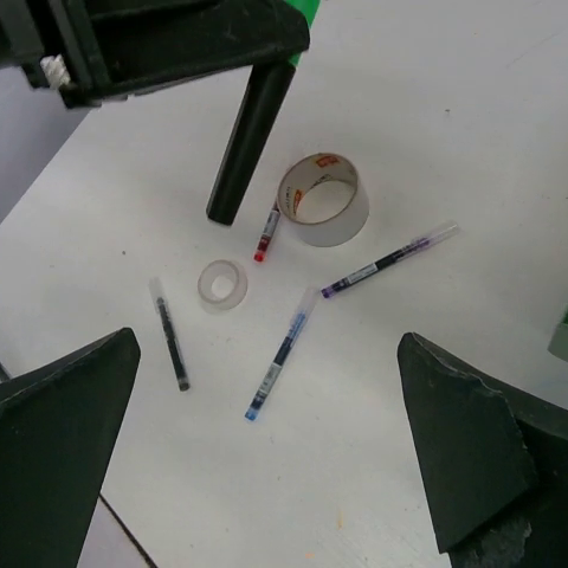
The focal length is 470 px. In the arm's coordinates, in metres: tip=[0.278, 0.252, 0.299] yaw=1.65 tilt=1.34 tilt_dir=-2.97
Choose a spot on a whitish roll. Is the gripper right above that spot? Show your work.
Whitish roll: at (224, 285)
Going straight down, the gripper lands at: (401, 442)
Offset right in the picture ~ -0.173 m
Offset up in the picture ~ 0.170 m
Picture right, in the arm's axes = (cos(yaw), sin(yaw)) = (cos(1.65), sin(1.65)) = (-0.079, 0.997)
Picture up, in the arm's axes = (-sin(yaw), cos(yaw)) = (-0.997, -0.079)
Move = offset right * picture right + offset up * picture up = -0.173 * (-0.079, 0.997) + 0.170 * (-0.997, -0.079) = (-0.156, -0.186) m
Goal = tip + move = (0.278, 0.252) + (-0.156, -0.186) = (0.122, 0.066) m
Distance to move = sqrt((-0.156)**2 + (-0.186)**2) = 0.243 m
Lined up (within 0.02 m)? 0.243 >= 0.02, so no
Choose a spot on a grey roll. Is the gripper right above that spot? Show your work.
Grey roll: at (322, 199)
Going straight down, the gripper lands at: (401, 442)
Offset right in the picture ~ -0.058 m
Offset up in the picture ~ 0.252 m
Picture right, in the arm's axes = (cos(yaw), sin(yaw)) = (cos(1.65), sin(1.65)) = (-0.079, 0.997)
Picture up, in the arm's axes = (-sin(yaw), cos(yaw)) = (-0.997, -0.079)
Move = offset right * picture right + offset up * picture up = -0.058 * (-0.079, 0.997) + 0.252 * (-0.997, -0.079) = (-0.247, -0.078) m
Goal = tip + move = (0.278, 0.252) + (-0.247, -0.078) = (0.031, 0.174) m
Distance to move = sqrt((-0.247)**2 + (-0.078)**2) = 0.259 m
Lined up (within 0.02 m)? 0.259 >= 0.02, so no
